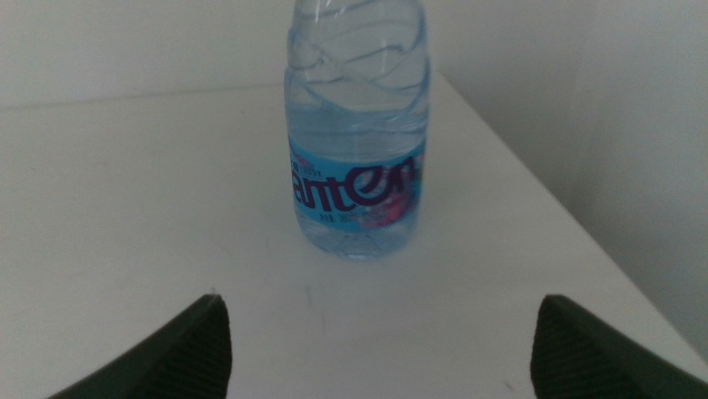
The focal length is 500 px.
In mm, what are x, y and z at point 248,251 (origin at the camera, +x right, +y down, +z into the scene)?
(-51, 25, 259)

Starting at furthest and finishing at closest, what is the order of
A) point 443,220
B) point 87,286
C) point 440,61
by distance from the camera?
point 440,61 > point 443,220 > point 87,286

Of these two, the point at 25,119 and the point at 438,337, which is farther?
the point at 25,119

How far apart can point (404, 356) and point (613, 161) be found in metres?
0.341

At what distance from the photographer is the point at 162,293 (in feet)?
0.768

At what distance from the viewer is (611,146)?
451 millimetres

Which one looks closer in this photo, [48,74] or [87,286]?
[87,286]

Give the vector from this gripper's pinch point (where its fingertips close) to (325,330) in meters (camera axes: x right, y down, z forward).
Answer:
(-0.017, 0.024, 0.099)

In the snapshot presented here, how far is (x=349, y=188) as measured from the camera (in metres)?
0.226

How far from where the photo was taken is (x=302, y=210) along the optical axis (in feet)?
0.815

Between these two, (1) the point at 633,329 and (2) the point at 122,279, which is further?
(2) the point at 122,279

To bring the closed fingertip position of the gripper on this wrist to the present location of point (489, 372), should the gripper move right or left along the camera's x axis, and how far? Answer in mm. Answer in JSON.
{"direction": "right", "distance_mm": 50}

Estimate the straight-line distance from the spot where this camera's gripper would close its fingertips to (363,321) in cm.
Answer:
10.6

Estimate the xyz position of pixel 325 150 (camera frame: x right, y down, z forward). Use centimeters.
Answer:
(-0.9, -2.3, 22.1)

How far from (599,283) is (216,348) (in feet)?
0.665

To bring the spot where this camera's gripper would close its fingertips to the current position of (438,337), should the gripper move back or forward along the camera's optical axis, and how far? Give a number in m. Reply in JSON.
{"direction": "forward", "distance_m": 0.097}

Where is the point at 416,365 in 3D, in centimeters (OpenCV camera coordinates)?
(2.8, 6.6, 20.4)

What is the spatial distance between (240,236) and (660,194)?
338mm

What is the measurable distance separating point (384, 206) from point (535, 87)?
12.59 inches

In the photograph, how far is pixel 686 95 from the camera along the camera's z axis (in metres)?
0.367

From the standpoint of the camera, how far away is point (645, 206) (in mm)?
421

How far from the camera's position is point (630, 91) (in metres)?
0.422

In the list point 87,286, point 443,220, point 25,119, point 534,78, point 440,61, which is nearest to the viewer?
point 87,286

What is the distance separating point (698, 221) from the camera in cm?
37.1

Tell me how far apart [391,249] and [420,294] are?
0.032 meters

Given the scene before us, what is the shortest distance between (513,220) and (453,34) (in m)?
0.216

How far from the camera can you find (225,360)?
0.378 feet
